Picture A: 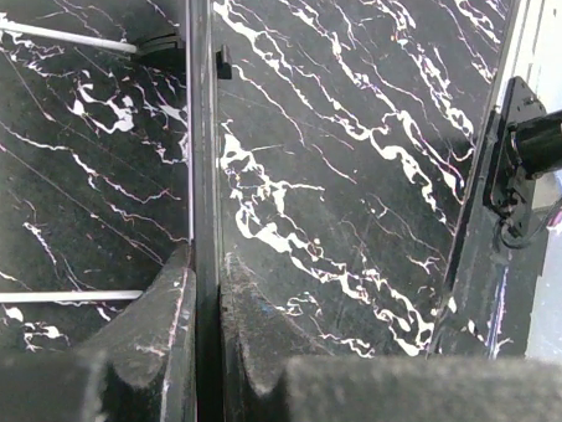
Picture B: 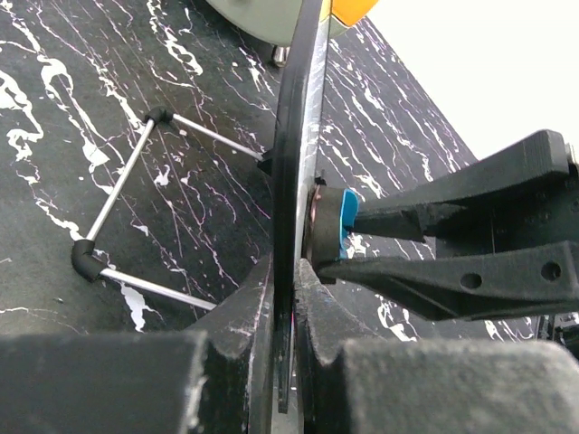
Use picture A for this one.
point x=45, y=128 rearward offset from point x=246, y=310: 193 millimeters
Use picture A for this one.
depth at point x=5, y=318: 260 millimeters
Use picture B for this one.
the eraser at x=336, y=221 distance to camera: 193 millimeters
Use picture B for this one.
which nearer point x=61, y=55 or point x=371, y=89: point x=61, y=55
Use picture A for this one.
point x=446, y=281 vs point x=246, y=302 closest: point x=246, y=302
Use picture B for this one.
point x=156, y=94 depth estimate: 329 millimeters
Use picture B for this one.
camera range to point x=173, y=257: 267 millimeters
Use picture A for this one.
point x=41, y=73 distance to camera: 298 millimeters
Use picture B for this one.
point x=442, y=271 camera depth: 186 millimeters
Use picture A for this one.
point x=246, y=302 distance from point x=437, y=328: 410 millimeters
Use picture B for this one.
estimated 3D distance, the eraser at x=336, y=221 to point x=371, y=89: 477 millimeters
